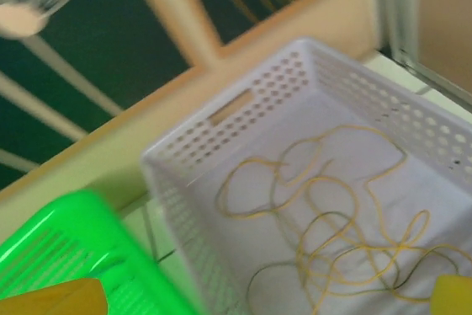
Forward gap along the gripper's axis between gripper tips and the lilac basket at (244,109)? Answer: Approximately 34.2 cm
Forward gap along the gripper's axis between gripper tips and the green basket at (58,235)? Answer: Approximately 24.5 cm
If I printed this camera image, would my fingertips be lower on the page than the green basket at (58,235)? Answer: Yes
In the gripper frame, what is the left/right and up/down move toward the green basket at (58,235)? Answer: Left 24.1 cm, then down 16.8 cm
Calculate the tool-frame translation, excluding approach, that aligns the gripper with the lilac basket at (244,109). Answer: Left 2.4 cm, then down 4.5 cm
